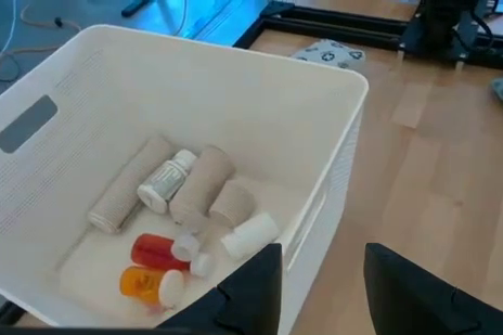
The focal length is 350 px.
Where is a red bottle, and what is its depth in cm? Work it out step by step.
Position in the image: (152, 249)
Edges: (158, 269), (163, 238)
Apparent size = √((163 - 158)² + (269 - 238)²) = 31 px
Actual size ≈ 4.0 cm
Depth = focal length · actual size / apparent size = 350 · 4.0 / 31 = 45.2 cm
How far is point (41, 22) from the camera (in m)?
2.774
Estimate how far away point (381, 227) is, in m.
0.481
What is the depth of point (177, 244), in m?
0.445
